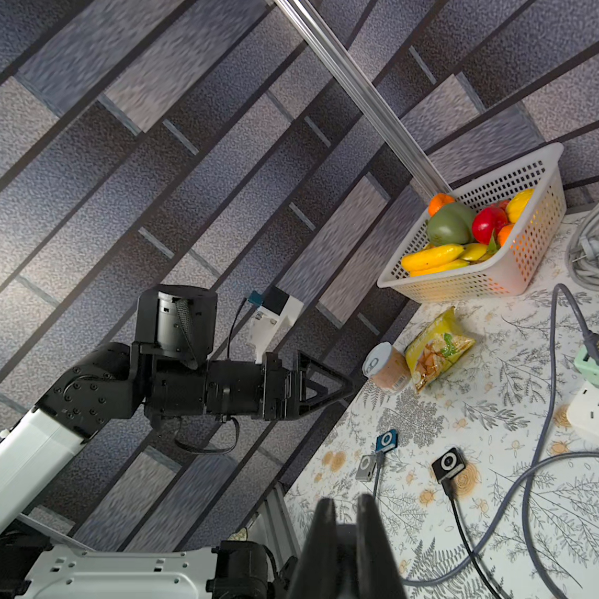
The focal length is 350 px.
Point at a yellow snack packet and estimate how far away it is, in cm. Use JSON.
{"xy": [436, 349], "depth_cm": 59.6}
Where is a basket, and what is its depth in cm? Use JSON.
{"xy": [501, 275], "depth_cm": 54.4}
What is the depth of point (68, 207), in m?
0.61
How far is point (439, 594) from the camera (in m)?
0.39
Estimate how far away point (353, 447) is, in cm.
67.2
